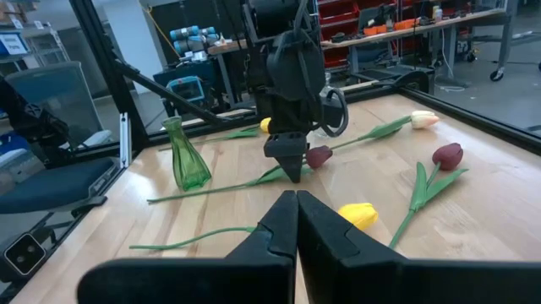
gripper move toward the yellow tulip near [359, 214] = right by 0.09 m, down by 0.11 m and forward by 0.16 m
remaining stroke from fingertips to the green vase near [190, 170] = 0.36 m
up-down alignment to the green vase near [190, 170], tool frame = down by 0.15 m
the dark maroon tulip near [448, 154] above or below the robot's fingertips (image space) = above
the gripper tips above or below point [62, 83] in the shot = below
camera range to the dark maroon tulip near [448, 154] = 0.39 m
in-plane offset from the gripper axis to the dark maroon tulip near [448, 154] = right by 0.24 m and down by 0.08 m
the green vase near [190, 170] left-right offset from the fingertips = left by 0.16 m
